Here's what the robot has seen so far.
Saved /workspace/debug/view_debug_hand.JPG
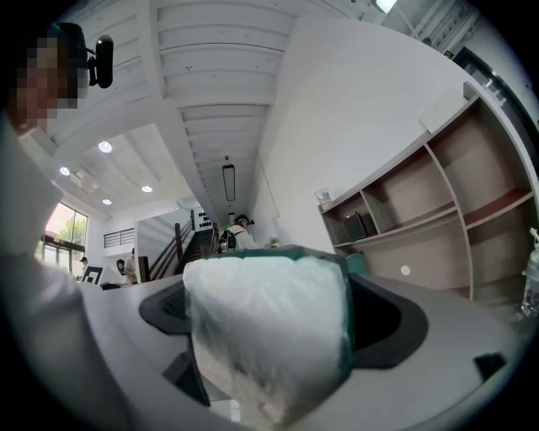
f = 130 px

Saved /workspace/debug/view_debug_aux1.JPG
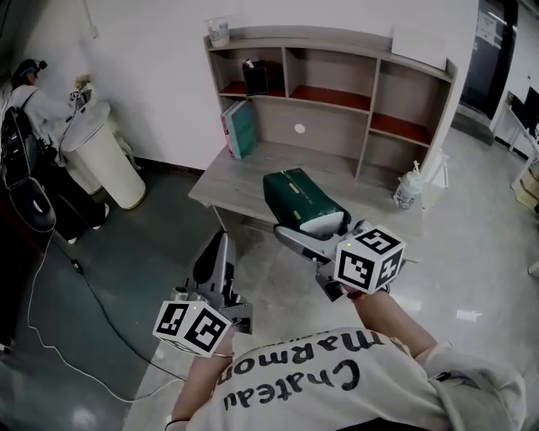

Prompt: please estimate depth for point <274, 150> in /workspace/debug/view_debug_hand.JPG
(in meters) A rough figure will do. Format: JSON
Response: {"estimate_m": 1.5}

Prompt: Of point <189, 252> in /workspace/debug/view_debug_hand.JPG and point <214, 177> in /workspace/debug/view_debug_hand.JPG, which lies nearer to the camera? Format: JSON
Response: {"estimate": "point <214, 177> in /workspace/debug/view_debug_hand.JPG"}

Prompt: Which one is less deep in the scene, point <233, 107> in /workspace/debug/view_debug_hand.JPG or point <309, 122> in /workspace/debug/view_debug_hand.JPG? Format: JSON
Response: {"estimate": "point <309, 122> in /workspace/debug/view_debug_hand.JPG"}

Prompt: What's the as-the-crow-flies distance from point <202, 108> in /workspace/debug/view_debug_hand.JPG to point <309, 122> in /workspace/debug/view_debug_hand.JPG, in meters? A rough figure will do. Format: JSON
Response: {"estimate_m": 1.4}

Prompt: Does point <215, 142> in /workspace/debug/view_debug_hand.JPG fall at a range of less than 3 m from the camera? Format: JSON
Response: {"estimate": true}

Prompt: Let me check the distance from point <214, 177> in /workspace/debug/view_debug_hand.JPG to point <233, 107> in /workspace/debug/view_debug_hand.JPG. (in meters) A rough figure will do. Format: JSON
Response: {"estimate_m": 1.5}

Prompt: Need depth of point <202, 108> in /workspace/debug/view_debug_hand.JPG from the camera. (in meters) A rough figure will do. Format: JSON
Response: {"estimate_m": 1.2}

